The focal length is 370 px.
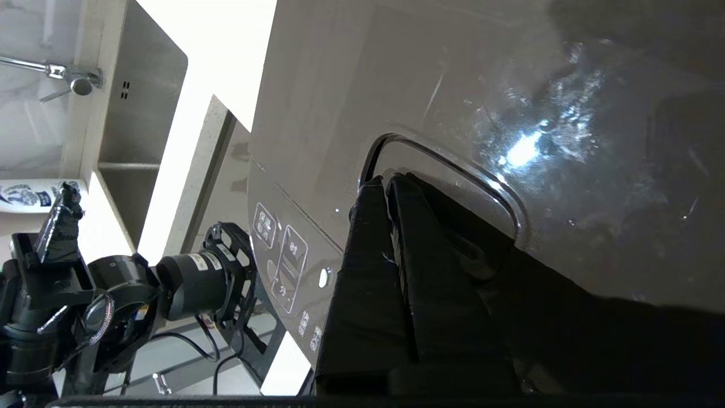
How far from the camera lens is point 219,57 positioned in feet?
1.79

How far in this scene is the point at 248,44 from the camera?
1.619 ft

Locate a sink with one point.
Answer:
(136,113)
